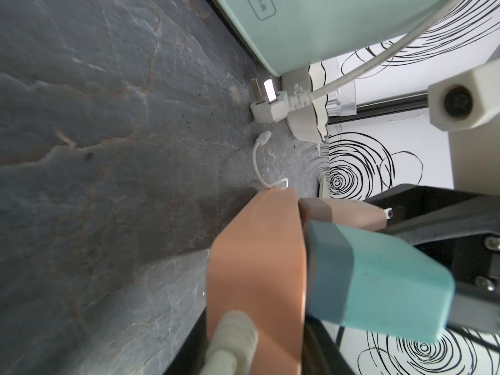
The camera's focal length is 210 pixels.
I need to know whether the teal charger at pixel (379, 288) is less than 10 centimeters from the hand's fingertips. Yes
